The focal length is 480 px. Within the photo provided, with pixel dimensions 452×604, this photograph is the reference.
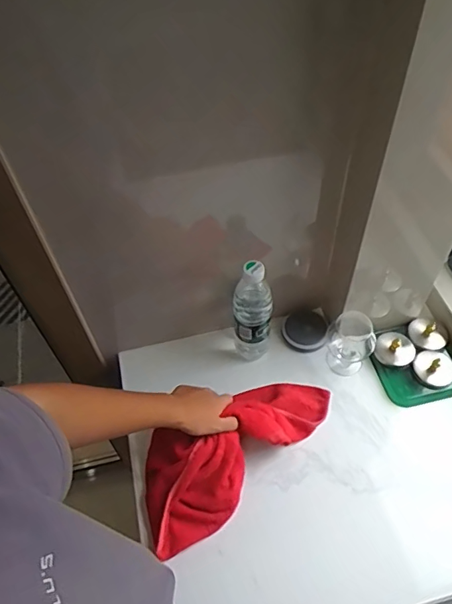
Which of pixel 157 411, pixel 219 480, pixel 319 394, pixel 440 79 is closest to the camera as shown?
pixel 440 79

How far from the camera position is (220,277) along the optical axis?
860 mm

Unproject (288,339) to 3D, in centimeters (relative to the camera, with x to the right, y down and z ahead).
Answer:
(11.7, 7.0, 88.9)

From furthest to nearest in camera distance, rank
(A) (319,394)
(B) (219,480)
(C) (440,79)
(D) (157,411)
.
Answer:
(A) (319,394)
(B) (219,480)
(D) (157,411)
(C) (440,79)

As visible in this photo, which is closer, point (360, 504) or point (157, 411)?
point (157, 411)

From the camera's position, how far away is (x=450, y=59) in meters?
0.487

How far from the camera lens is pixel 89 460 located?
1570 millimetres

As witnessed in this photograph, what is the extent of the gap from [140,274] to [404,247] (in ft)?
1.465

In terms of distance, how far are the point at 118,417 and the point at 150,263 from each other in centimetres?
32.3

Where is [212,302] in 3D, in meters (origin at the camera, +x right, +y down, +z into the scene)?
(-0.025, 0.002, 0.892)

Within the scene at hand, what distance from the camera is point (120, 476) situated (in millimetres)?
1557

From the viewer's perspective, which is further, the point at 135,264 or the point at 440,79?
the point at 135,264

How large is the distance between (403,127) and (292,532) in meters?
0.572

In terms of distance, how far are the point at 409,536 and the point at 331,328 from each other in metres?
0.338

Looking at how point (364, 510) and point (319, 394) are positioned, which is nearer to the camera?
point (364, 510)

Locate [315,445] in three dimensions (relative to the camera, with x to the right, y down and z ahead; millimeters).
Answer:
(147, 235, 780)

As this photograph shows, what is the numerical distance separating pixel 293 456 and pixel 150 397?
0.273m

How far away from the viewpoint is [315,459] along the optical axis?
763 millimetres

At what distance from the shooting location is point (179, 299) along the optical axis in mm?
885

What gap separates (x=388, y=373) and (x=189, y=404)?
1.223ft

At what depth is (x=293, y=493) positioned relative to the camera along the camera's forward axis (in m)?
0.724

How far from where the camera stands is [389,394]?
82.2 cm

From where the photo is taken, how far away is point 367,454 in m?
0.766
